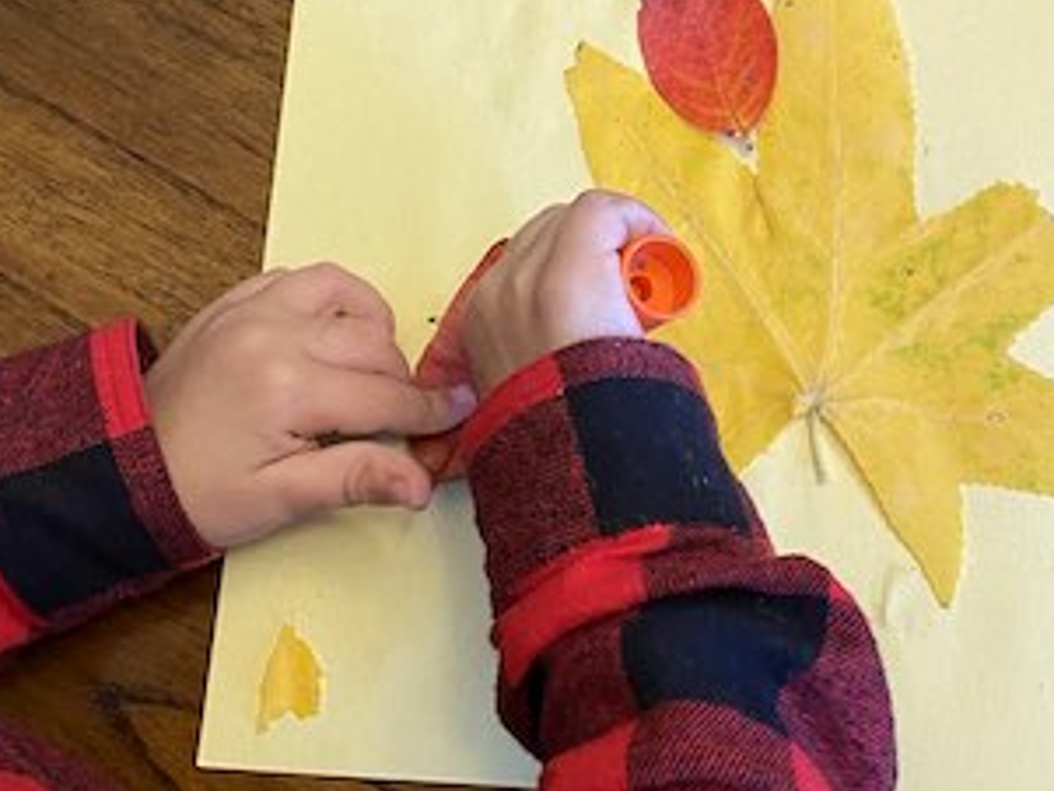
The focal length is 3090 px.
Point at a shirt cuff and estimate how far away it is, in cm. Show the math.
Pixel: (64, 481)
Opposite edges: (54, 344), (78, 621)
Size in the image = sqrt((78 - 54)^2 + (621 - 344)^2) = 278 px
Actual size: about 7.3 cm
Distance from the camera = focal length * actual size / size in the image = 3090 * 7.3 / 278 = 81.1 cm
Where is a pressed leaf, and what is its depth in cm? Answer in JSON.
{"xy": [870, 278], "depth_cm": 81.3}
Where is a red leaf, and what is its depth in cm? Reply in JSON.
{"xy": [705, 40], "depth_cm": 84.0}
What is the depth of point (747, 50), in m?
0.838
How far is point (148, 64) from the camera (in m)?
0.867
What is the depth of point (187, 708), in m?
0.808
